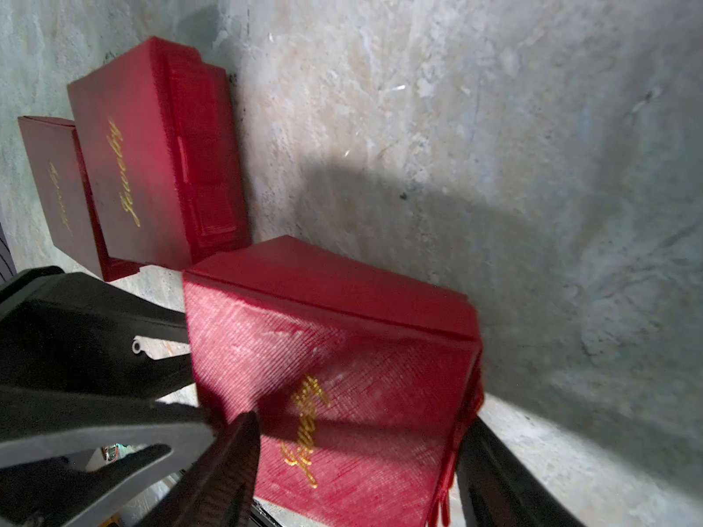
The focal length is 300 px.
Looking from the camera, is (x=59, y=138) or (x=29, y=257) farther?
(x=29, y=257)

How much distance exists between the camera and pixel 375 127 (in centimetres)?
10.4

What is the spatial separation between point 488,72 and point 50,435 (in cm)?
16.6

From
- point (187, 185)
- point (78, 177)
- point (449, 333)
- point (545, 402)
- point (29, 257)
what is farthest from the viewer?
point (29, 257)

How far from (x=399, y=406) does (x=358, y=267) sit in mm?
49

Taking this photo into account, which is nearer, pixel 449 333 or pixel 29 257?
pixel 449 333

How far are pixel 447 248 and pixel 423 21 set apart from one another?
6.5cm

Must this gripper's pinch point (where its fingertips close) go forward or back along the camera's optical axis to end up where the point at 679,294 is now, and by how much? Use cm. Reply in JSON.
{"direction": "back", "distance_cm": 2.1}

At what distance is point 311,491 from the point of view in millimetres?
104

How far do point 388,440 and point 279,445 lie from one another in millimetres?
38

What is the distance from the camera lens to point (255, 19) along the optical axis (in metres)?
0.119

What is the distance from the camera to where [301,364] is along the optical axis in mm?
86

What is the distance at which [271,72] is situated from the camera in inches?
4.77

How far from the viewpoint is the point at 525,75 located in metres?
0.079

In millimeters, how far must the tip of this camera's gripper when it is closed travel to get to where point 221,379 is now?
45

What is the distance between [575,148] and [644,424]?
0.075 m

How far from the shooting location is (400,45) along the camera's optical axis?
0.307ft

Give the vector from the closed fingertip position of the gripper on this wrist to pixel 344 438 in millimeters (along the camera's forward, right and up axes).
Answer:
(-5, -2, 0)

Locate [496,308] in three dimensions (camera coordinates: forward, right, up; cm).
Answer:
(9.8, 4.8, -1.4)

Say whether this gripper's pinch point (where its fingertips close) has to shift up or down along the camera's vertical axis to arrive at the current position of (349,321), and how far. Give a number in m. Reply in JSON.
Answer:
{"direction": "up", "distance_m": 0.035}

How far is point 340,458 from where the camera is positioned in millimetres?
94

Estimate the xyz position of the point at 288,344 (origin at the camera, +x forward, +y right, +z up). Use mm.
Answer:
(85, -18, -22)

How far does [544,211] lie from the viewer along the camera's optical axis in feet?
0.278

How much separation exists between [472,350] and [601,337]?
1.68 inches

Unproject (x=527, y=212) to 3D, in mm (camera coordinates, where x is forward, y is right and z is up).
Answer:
(87, 51, 14)

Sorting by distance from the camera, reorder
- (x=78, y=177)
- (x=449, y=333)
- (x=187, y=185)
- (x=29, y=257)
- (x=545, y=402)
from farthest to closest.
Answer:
1. (x=29, y=257)
2. (x=78, y=177)
3. (x=187, y=185)
4. (x=545, y=402)
5. (x=449, y=333)

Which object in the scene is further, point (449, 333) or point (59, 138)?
point (59, 138)
